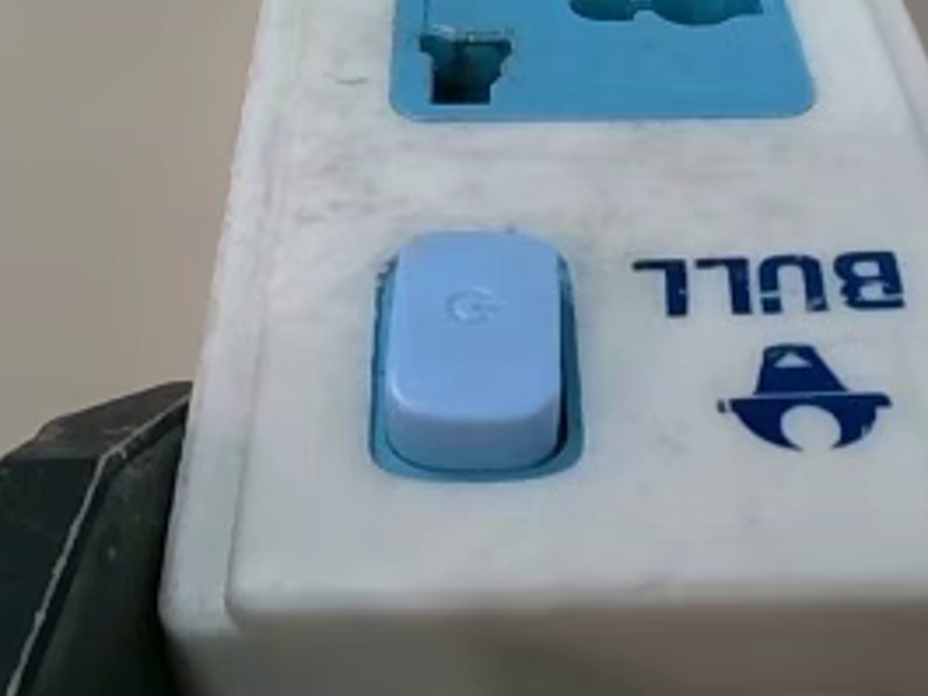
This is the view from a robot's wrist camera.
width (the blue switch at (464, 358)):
1.1 cm
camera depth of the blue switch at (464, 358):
7.8 cm
